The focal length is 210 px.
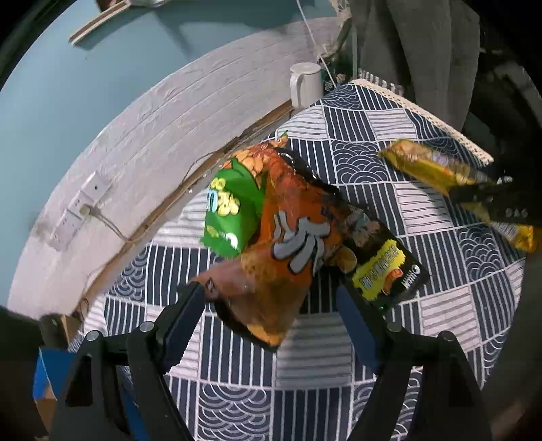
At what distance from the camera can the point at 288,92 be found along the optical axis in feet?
2.628

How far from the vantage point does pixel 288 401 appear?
0.143 m

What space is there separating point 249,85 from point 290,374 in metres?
0.849

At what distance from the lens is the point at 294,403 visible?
14.1 centimetres

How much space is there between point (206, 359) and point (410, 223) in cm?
26.3

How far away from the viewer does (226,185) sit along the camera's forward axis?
17.5 centimetres

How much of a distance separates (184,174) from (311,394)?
78.4cm

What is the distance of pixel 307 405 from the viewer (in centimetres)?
13.8

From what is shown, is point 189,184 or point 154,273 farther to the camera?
point 189,184

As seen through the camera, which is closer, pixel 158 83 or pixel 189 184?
pixel 158 83

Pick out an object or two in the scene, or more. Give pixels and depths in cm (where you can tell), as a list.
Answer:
- green bag (230, 210): 17.2 cm
- orange chip bag (291, 244): 12.9 cm
- blue box (50, 379)
- white panelled wall (152, 135): 54.3 cm
- black-and-yellow bag (389, 271): 16.2 cm
- white mug (305, 84): 63.0 cm

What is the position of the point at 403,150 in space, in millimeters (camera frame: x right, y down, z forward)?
(154, -90, 191)

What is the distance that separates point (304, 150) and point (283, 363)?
248mm

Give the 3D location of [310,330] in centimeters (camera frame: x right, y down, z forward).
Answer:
(3.8, 9.4, 17.6)

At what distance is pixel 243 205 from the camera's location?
0.573 ft

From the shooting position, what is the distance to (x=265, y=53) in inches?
22.99

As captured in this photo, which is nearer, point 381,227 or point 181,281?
point 381,227

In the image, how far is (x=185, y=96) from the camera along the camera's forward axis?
1.736ft
